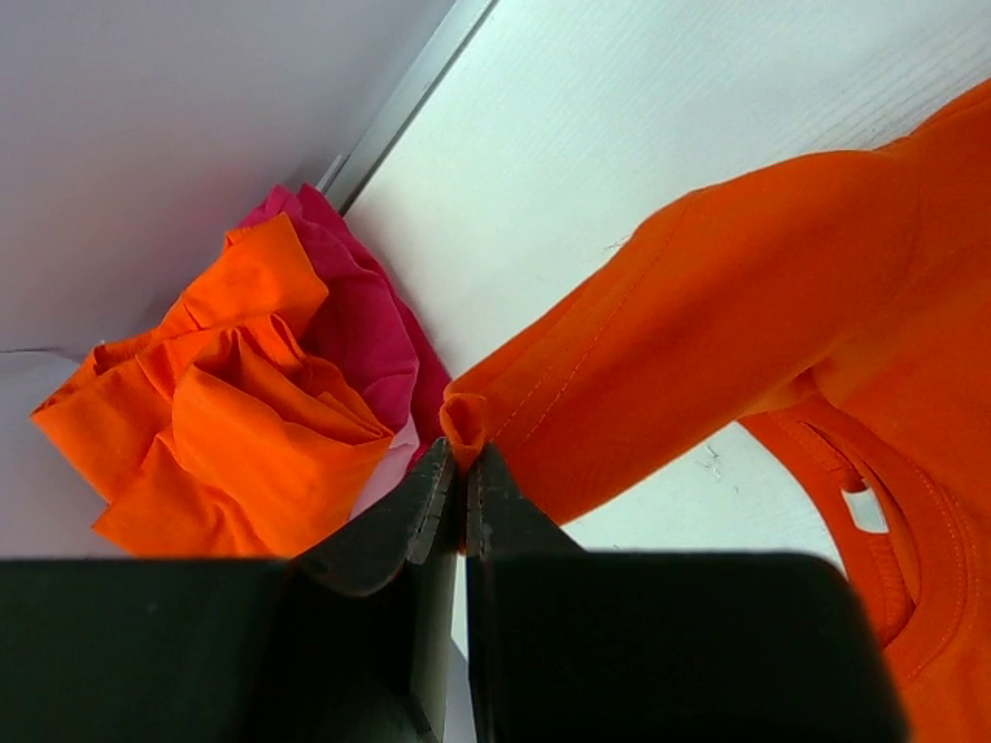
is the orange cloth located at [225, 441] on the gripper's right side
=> nope
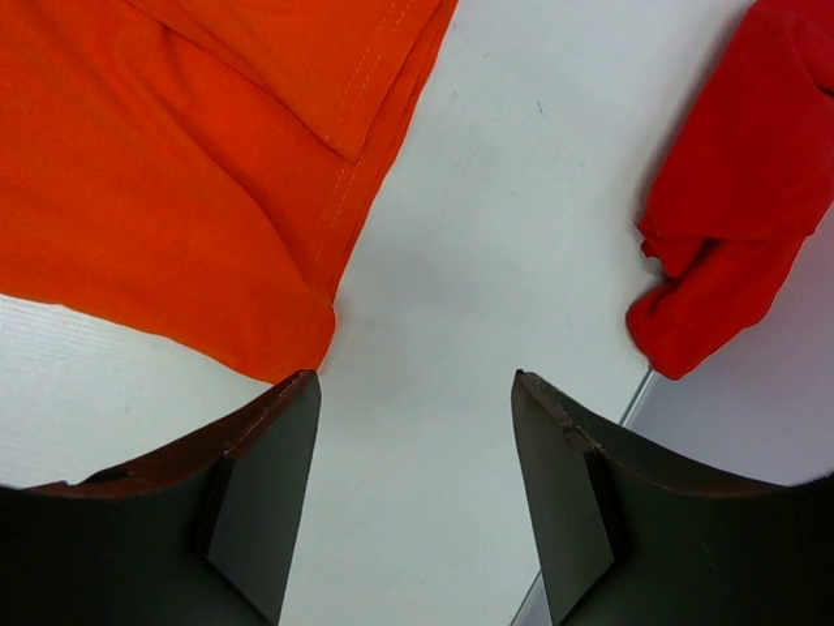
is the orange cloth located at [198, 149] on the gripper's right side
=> nope
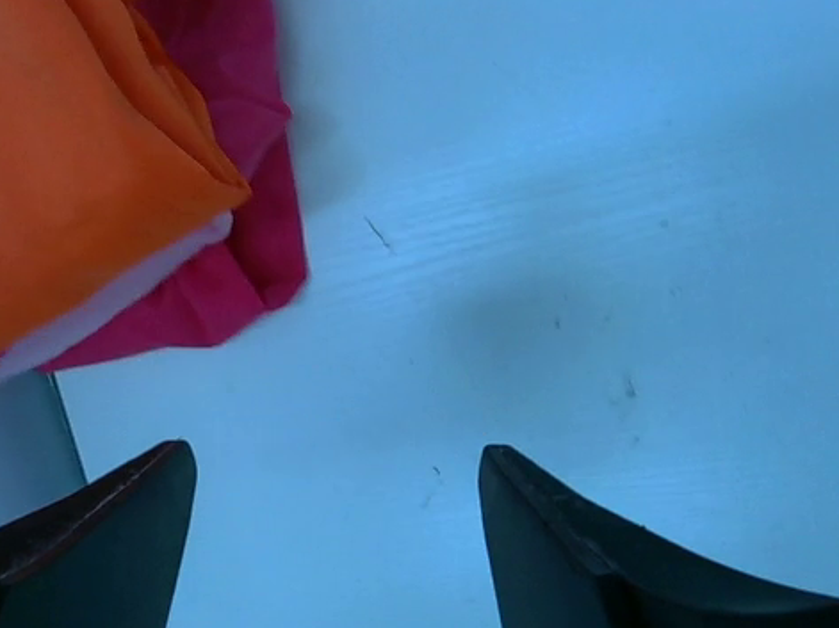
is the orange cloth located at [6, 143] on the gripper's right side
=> nope
